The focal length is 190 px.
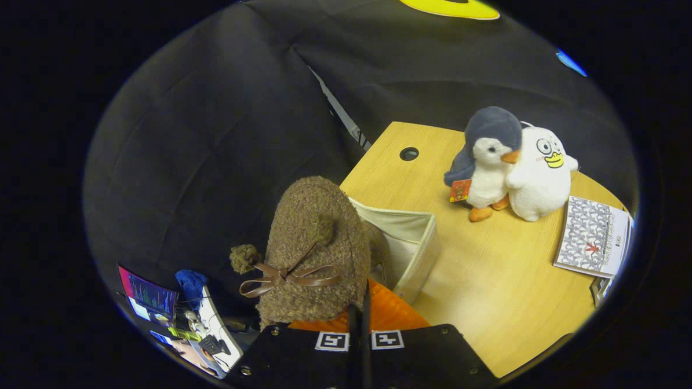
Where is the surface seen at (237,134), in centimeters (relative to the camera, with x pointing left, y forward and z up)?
(41.3, 60.4, 26.5)

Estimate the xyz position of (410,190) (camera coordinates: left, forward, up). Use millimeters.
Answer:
(-161, 456, 14)

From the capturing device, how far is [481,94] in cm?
36.0

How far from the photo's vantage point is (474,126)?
8.33 inches

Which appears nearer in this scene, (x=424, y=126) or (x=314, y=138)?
(x=424, y=126)

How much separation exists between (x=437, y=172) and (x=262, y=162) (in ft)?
2.106

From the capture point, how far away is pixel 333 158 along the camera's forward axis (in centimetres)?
93.6

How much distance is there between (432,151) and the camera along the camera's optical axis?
49.1cm

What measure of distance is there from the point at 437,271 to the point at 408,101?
2.031 feet

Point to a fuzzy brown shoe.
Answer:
[313, 252]

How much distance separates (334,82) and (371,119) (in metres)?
0.273

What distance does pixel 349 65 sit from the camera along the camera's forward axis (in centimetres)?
56.9

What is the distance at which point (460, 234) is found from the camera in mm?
330

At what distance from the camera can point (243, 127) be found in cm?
60.8

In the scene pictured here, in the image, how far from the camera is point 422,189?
439 millimetres

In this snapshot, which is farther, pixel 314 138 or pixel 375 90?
pixel 314 138

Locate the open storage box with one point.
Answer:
(415,246)

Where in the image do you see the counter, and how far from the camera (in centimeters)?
(504, 281), 22.4 centimeters

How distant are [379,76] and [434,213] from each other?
0.565 metres

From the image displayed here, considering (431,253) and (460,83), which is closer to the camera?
(431,253)
